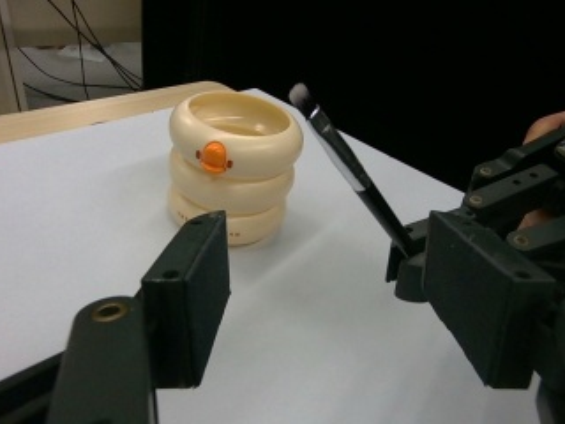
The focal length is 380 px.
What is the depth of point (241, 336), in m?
0.253
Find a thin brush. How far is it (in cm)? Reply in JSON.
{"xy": [352, 174], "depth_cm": 10.8}
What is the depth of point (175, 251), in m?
0.082
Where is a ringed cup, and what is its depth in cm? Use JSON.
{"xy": [235, 165], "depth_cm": 26.1}
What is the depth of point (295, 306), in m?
0.285
